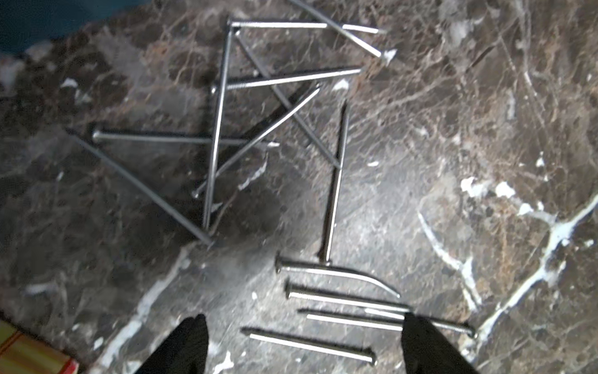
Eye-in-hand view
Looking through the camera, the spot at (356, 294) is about 0.15 m away.
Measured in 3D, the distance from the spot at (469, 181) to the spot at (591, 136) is 0.09 m.
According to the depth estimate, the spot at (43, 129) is 0.11 m from the camera.
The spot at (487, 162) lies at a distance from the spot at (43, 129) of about 0.21 m.
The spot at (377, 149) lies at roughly 0.14 m from the camera.
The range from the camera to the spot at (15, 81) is 0.11 m.
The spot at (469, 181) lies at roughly 0.16 m from the camera.
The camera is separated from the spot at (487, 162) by 0.16 m.
